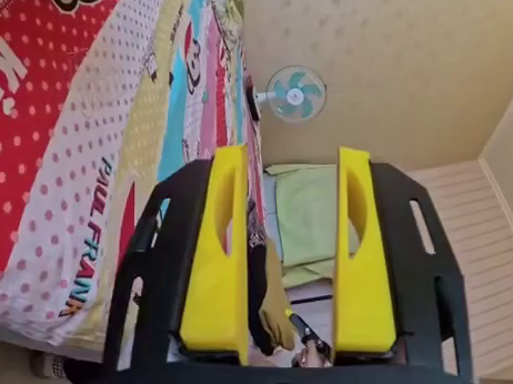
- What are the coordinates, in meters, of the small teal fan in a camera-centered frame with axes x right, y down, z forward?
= -0.014, -0.429, 2.070
